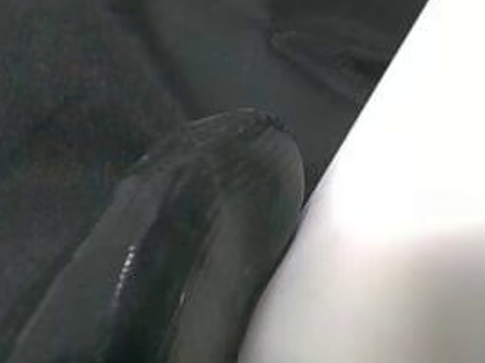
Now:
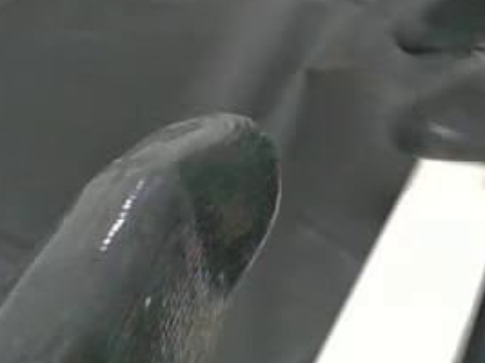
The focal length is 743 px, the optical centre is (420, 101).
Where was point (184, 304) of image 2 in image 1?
on the gripper
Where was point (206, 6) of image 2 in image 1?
out of view
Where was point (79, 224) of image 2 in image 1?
on the gripper
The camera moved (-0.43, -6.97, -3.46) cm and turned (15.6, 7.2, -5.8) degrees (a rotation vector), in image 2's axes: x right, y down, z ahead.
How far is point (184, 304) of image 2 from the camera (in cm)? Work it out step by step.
Same point in image 1: it moves with the camera, so can't triangulate
Depth: about 7.1 cm
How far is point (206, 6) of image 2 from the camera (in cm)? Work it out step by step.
Same point in image 1: out of view, so can't triangulate
Depth: about 30.0 cm
